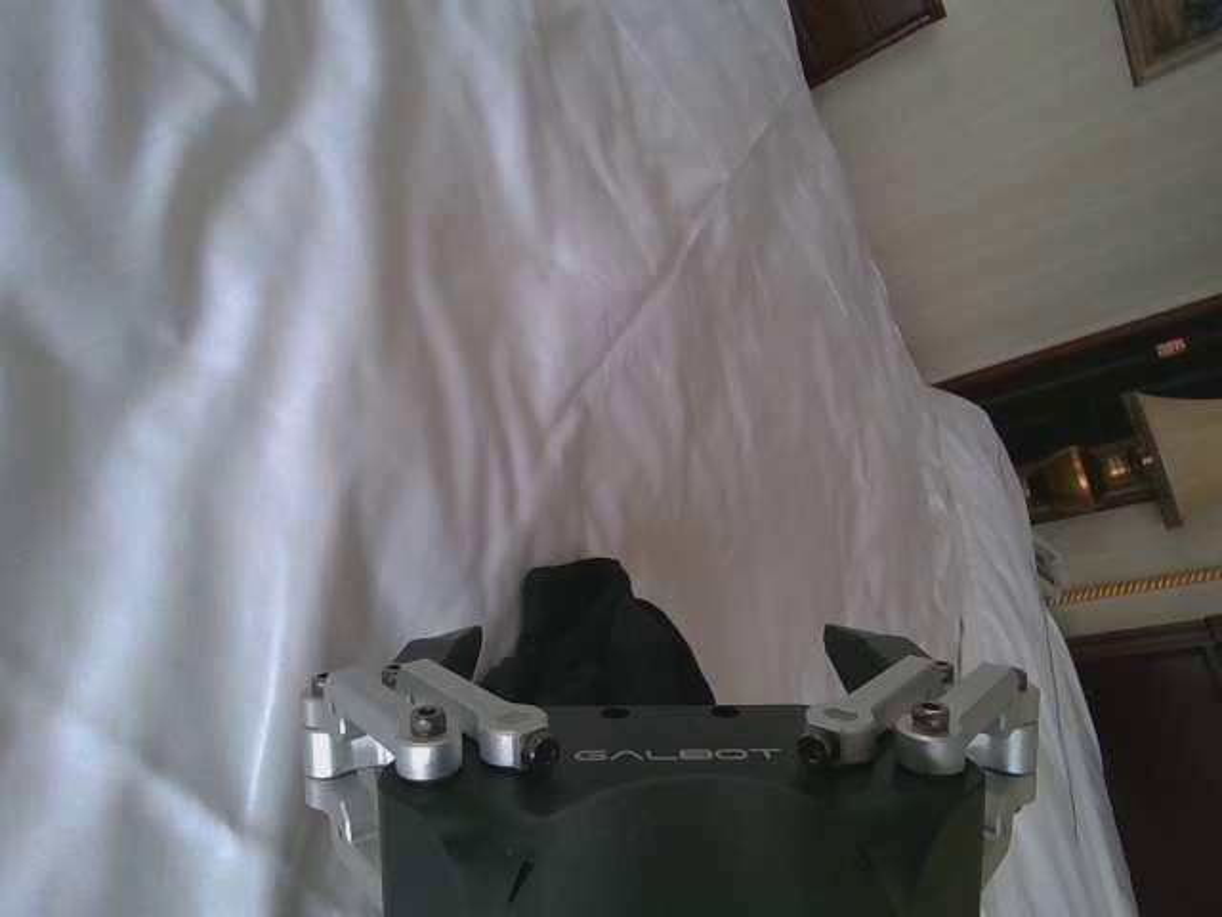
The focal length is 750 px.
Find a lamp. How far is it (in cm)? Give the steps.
Position in the image: (1177, 428)
Endpoints: (1173, 400), (1173, 526)
Size in the image = 526 − 400 = 126 px
Real size ≈ 37.7 cm
Depth = focal length × real size ÷ size in the image = 750 × 37.7 ÷ 126 = 224.4 cm
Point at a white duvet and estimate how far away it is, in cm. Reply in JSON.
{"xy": [405, 304], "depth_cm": 31.1}
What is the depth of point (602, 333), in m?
0.441
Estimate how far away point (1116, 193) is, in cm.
300.8
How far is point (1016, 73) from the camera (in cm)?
286.3
